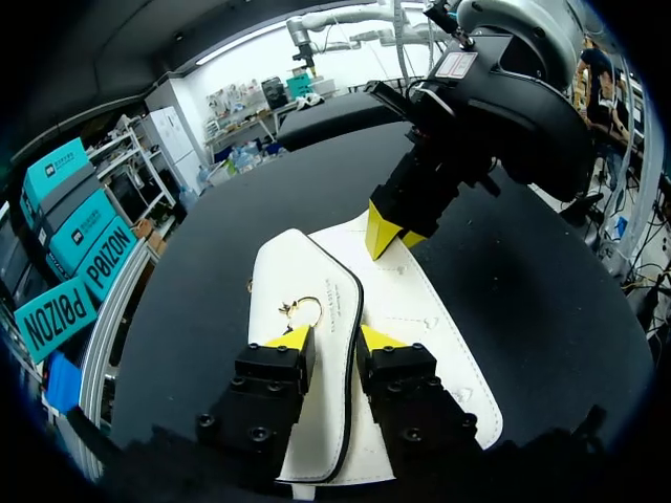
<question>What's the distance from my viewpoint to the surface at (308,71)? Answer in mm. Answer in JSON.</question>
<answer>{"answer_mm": 3267}</answer>
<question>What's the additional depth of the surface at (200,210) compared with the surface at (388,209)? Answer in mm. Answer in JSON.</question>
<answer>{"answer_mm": 387}</answer>
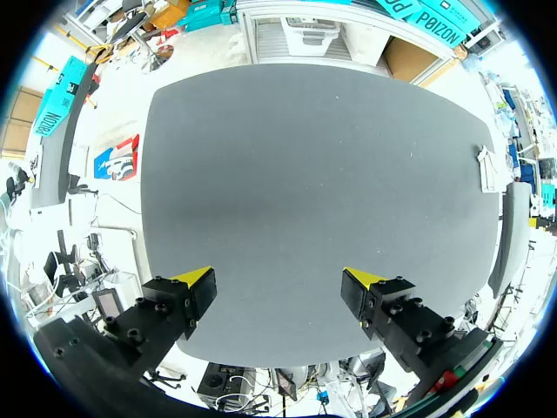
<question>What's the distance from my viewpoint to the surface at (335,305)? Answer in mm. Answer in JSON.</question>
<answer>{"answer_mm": 325}</answer>
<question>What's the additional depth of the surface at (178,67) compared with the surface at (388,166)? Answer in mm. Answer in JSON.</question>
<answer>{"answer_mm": 673}</answer>
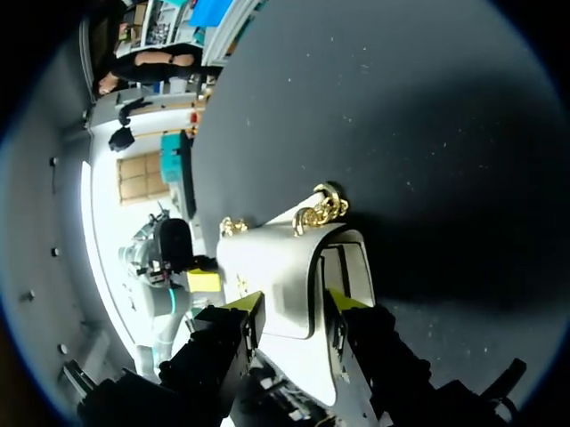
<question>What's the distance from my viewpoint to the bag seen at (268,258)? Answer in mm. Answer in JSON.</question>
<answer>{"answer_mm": 124}</answer>
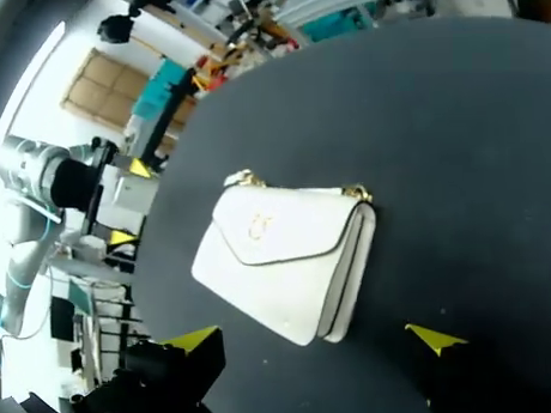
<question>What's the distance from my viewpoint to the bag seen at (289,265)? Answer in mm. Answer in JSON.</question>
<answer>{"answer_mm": 216}</answer>
